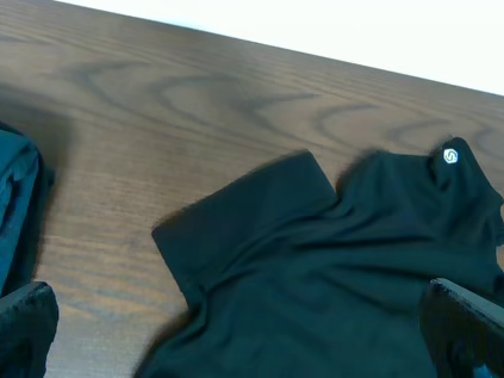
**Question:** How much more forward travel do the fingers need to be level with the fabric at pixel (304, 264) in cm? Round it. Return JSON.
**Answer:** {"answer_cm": 26}

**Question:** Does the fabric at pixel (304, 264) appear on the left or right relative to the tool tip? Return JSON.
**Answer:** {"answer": "right"}

